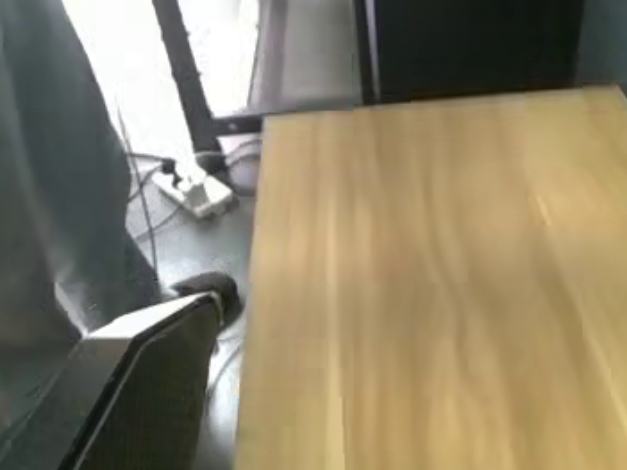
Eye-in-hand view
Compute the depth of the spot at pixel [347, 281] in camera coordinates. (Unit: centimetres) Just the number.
42.2
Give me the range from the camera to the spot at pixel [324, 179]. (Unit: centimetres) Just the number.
50.6
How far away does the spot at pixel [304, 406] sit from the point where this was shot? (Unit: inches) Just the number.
14.0
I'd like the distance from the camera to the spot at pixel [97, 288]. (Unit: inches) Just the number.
42.1
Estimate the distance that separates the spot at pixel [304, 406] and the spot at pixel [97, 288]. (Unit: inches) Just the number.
30.6
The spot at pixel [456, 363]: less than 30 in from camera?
yes
